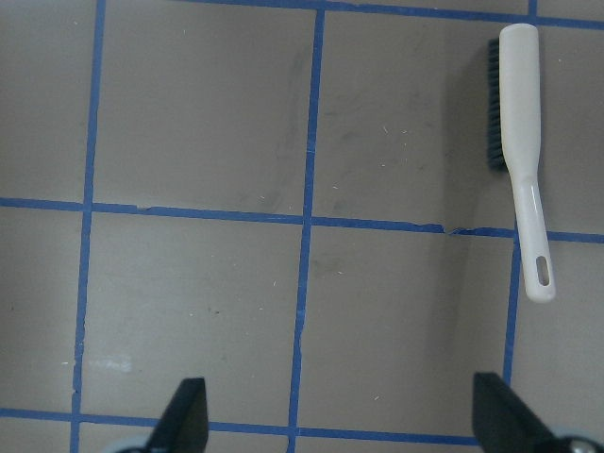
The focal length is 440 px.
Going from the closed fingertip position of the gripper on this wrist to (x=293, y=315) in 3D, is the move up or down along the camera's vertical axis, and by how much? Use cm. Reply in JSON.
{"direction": "down", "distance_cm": 4.0}

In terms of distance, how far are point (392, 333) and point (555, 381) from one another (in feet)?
0.64

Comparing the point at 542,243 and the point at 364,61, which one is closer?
the point at 542,243

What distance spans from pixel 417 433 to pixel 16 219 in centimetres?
51.2

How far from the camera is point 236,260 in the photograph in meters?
0.49

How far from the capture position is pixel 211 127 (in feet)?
1.59

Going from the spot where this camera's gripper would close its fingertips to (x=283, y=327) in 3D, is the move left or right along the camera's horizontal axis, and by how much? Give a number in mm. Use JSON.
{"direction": "left", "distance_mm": 34}

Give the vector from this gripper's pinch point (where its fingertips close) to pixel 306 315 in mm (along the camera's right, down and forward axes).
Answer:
(-9, 40, 332)

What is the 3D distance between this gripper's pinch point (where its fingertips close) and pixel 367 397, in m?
0.37

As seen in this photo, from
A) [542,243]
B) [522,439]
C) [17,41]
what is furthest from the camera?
[17,41]

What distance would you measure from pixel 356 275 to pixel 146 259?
0.769ft

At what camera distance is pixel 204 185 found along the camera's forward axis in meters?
0.49

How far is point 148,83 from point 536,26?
0.43 meters

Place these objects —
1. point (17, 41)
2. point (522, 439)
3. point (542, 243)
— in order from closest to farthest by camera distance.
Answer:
point (522, 439), point (542, 243), point (17, 41)

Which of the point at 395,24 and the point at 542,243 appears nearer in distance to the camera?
the point at 542,243

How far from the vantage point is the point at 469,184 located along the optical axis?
19.18 inches

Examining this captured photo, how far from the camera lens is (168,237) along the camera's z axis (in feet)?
1.60

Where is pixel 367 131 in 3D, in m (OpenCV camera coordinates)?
(0.071, -0.107, 0.485)

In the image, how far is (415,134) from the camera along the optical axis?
1.591 feet

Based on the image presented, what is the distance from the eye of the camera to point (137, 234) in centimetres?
48.8

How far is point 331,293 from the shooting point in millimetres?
491

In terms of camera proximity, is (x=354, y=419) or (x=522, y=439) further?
(x=354, y=419)

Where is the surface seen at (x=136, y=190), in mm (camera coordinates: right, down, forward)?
(-185, -42, 486)

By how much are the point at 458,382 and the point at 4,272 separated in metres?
0.53

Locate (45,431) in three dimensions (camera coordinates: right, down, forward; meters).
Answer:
(-0.293, 0.232, 0.496)

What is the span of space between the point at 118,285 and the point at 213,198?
5.69 inches

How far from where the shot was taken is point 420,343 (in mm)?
494
